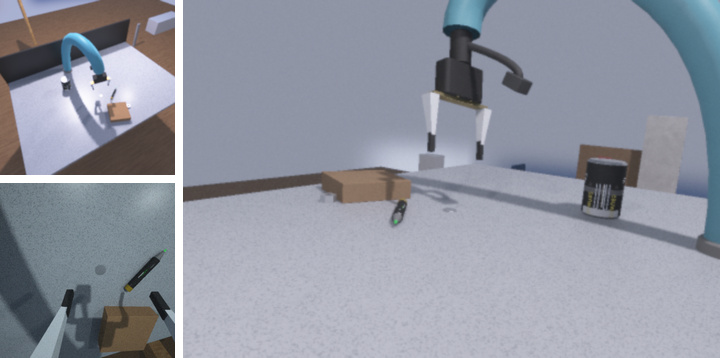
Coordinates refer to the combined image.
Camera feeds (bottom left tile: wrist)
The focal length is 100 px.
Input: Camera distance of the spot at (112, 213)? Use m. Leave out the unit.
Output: 0.20
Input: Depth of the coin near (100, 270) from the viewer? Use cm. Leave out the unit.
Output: 24
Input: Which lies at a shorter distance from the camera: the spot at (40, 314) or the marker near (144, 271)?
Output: marker near (144, 271)
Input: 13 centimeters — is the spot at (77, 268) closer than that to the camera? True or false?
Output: false
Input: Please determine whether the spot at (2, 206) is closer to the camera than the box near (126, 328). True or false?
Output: true
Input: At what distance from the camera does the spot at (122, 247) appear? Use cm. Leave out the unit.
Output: 22
